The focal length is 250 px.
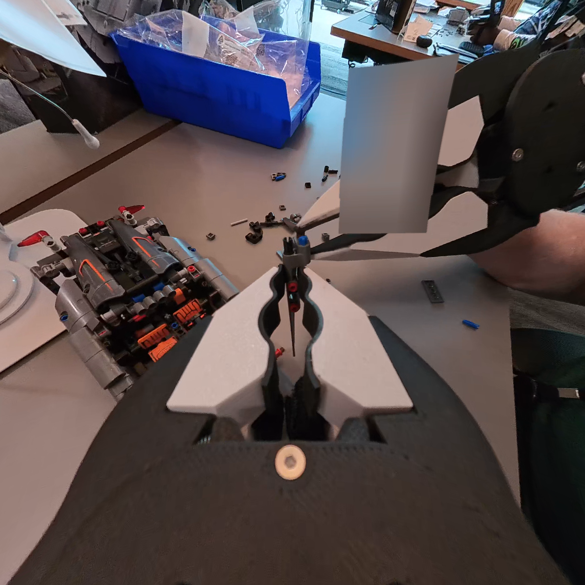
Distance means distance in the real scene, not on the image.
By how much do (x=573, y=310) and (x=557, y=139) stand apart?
5.886 feet

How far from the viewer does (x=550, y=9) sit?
1.100 meters

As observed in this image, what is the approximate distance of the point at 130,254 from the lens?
0.206m

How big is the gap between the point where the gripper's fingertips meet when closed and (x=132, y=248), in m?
0.157

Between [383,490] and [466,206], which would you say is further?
[466,206]

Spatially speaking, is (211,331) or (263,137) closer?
(211,331)

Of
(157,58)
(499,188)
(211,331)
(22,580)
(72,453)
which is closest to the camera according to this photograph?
(22,580)

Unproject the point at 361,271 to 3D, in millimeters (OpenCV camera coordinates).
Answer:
(86, -27, 309)

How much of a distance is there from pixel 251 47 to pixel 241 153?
17.8cm

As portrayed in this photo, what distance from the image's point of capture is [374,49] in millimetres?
1302

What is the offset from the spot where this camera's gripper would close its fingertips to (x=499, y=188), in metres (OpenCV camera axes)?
(0.112, -0.041, -0.019)

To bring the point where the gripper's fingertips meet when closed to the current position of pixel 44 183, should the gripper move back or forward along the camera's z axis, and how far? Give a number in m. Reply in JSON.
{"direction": "forward", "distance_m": 0.177}

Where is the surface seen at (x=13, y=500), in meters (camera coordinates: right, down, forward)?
(-0.188, 0.140, 0.165)

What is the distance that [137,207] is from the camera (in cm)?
25.3

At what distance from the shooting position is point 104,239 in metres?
0.218

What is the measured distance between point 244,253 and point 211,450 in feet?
0.880

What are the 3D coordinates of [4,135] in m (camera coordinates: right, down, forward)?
(-0.439, -0.240, 0.374)

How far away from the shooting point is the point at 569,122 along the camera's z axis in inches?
4.80

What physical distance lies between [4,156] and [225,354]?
1.696ft

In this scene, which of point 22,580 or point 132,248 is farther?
point 132,248

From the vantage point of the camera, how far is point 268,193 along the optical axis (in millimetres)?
370

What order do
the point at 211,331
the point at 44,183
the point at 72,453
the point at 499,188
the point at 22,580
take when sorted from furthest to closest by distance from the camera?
the point at 44,183, the point at 72,453, the point at 499,188, the point at 211,331, the point at 22,580

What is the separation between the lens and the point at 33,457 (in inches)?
7.02

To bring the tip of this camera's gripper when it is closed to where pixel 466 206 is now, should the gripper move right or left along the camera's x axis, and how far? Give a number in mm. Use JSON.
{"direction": "right", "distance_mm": 94}

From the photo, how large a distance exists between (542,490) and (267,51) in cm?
70.1

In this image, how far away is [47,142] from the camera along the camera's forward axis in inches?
14.80

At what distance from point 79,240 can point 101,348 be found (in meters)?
0.101
